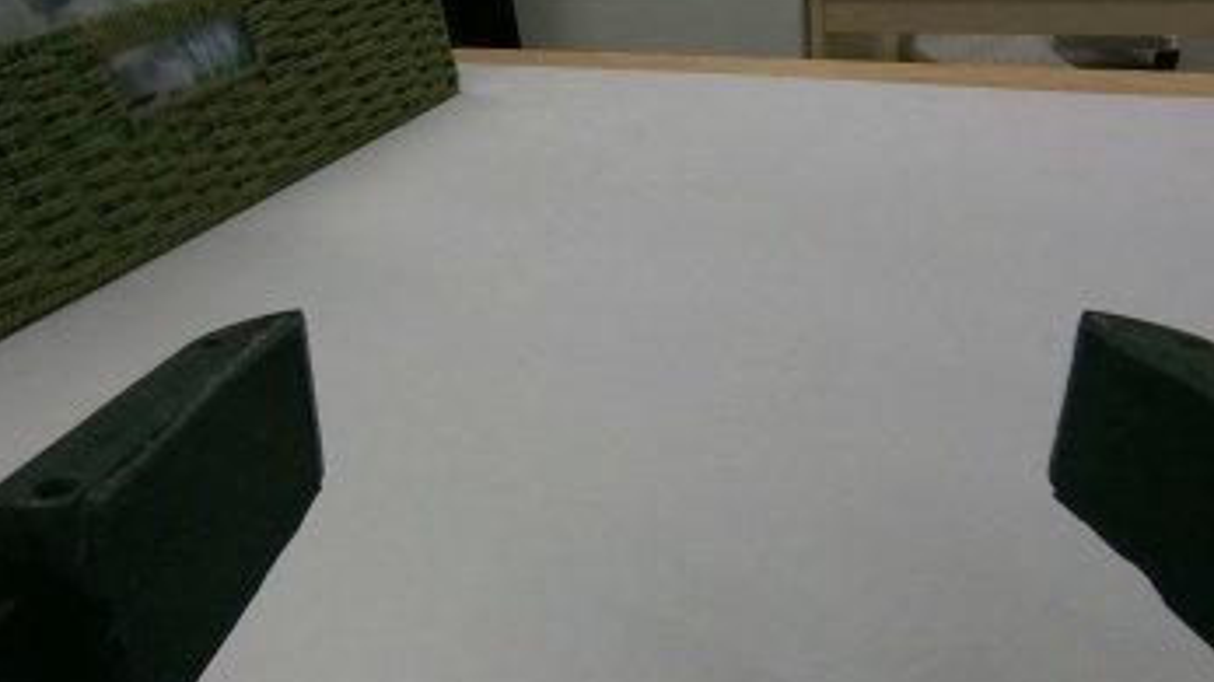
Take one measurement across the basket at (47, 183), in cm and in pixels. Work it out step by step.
Actual span ≈ 11.7 cm
Edge pixels: (80, 23), (187, 239)
Apparent span = sqrt((187 - 80)^2 + (239 - 23)^2) = 241 px
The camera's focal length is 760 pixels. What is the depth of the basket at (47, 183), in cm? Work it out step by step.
Distance from the camera = focal length * actual span / apparent span = 760 * 11.7 / 241 = 36.9 cm
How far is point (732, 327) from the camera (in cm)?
27.8
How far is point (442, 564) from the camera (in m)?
0.208
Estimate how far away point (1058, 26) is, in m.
1.305
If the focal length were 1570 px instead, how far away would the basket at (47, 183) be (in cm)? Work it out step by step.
Distance from the camera = focal length * actual span / apparent span = 1570 * 11.7 / 241 = 76.2 cm
